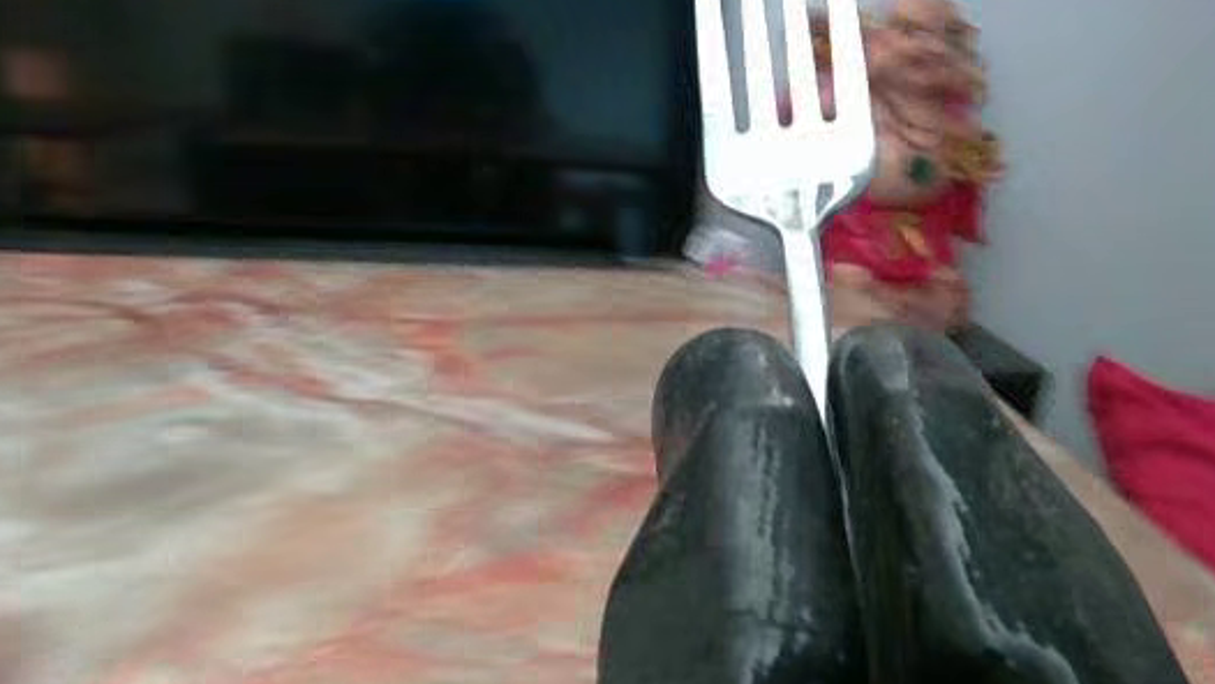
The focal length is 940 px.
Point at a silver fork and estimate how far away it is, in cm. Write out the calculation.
Pixel: (770, 169)
Edges: (706, 154), (874, 143)
Span in pixels = sqrt((874 - 706)**2 + (154 - 143)**2) = 168 px
True span ~ 2.1 cm
Depth = focal length * true span / span in pixels = 940 * 2.1 / 168 = 11.8 cm
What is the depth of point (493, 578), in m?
0.39
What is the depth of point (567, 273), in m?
0.89
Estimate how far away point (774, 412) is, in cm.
7.8
